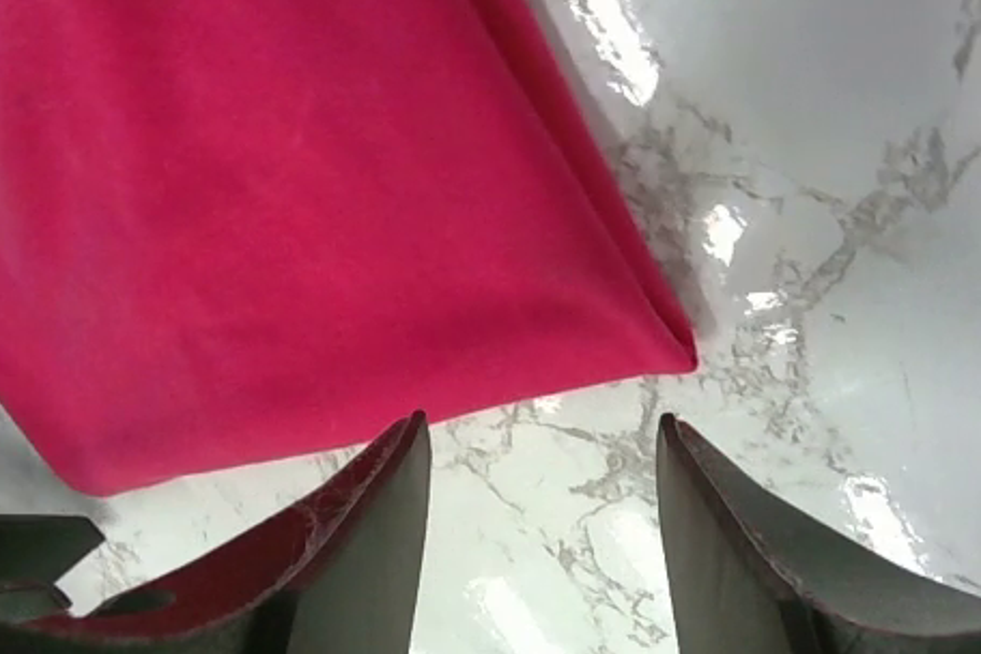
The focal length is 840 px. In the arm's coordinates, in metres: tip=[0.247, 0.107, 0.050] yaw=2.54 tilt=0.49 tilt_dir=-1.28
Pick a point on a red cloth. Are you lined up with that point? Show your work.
Red cloth: pixel (237, 173)
Spot straight below the gripper: (599, 347)
Offset right in the picture ≈ -0.082 m
Offset up in the picture ≈ 0.027 m
Picture right, in the arm's axes = (cos(yaw), sin(yaw)) = (cos(2.54), sin(2.54)) = (-0.824, 0.566)
Picture up, in the arm's axes = (-sin(yaw), cos(yaw)) = (-0.566, -0.824)
Move = offset right × picture right + offset up × picture up = -0.082 × (-0.824, 0.566) + 0.027 × (-0.566, -0.824) = (0.052, -0.069) m
Goal = tip + move = (0.247, 0.107) + (0.052, -0.069) = (0.299, 0.038) m
Length of the move = √(0.052² + (-0.069)²) = 0.086 m
Lined up (within 0.02 m)? 0.086 ≥ 0.02, so no
